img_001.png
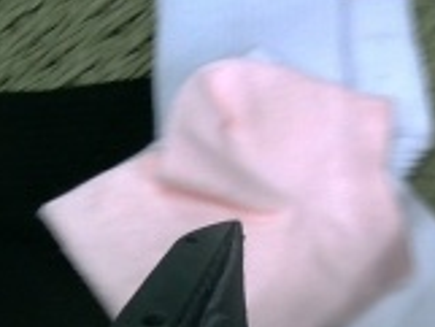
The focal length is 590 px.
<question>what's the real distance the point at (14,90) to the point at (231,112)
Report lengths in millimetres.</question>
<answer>90</answer>
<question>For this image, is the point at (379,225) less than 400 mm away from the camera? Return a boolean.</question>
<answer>True</answer>
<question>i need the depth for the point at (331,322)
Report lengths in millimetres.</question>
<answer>185</answer>
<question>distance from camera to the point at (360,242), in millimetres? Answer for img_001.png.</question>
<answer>185</answer>
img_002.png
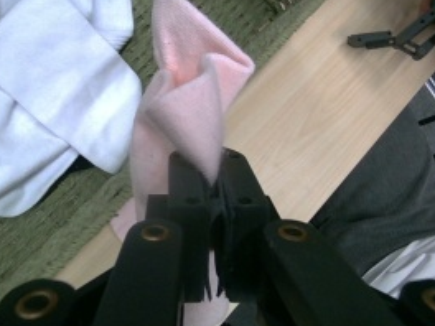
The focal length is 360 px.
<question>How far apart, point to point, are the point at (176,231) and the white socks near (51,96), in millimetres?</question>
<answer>219</answer>
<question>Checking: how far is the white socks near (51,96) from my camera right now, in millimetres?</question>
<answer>249</answer>
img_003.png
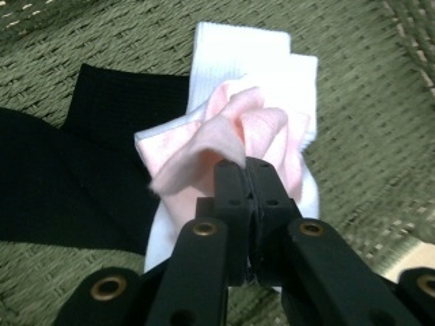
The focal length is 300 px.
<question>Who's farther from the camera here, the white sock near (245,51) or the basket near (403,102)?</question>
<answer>basket</answer>
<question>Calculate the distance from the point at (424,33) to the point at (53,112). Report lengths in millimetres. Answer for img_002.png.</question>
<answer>386</answer>
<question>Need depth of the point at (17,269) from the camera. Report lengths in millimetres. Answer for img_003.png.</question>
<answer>183</answer>
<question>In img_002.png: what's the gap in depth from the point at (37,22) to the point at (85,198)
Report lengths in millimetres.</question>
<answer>46</answer>
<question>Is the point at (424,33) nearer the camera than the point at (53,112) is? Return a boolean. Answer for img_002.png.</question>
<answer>False</answer>
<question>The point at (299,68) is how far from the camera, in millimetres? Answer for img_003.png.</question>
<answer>230</answer>
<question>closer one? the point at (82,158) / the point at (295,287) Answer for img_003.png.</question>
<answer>point at (295,287)</answer>
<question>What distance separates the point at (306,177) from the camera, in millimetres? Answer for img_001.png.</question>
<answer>190</answer>
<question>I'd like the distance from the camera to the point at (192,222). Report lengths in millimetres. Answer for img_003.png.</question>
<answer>75</answer>
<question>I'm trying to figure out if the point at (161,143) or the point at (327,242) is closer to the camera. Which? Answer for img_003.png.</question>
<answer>point at (327,242)</answer>
